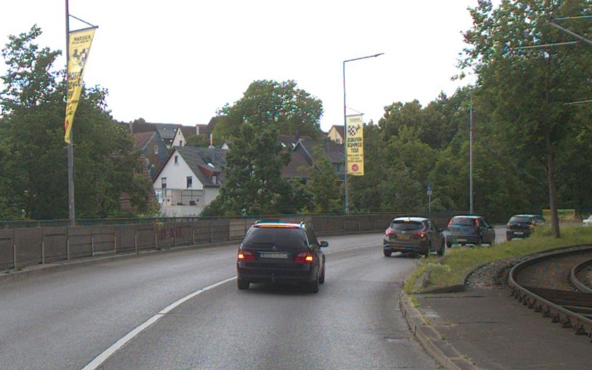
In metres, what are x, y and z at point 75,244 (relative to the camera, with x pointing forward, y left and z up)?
(26.55, 6.31, -1.61)

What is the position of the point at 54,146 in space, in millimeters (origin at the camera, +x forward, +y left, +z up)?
(36511, 9492, 1455)

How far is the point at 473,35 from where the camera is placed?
48.4 m

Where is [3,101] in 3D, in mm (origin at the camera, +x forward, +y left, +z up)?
(41166, 12991, 3547)

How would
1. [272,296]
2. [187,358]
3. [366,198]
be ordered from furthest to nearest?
[366,198], [272,296], [187,358]

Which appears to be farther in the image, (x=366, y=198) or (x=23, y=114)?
(x=366, y=198)

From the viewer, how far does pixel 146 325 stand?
13.5 m

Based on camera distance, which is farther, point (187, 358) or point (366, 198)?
point (366, 198)

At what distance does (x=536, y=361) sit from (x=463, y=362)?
2.37 ft

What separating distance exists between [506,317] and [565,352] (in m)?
3.44

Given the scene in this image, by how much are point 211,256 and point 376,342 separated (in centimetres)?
2129

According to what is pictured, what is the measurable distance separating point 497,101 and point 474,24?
435cm

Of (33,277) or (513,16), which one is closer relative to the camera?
(33,277)

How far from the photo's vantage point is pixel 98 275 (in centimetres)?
2300

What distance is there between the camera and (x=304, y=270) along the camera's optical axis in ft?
64.4

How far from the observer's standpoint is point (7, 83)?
40.3 m

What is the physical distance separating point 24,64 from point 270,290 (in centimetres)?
2257

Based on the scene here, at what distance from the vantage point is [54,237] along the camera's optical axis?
24932 mm

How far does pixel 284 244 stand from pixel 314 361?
29.9 ft

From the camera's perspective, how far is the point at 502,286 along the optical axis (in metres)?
20.3

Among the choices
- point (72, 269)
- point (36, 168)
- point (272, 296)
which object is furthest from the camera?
point (36, 168)

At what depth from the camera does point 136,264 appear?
27893 millimetres

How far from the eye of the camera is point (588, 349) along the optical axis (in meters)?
10.3
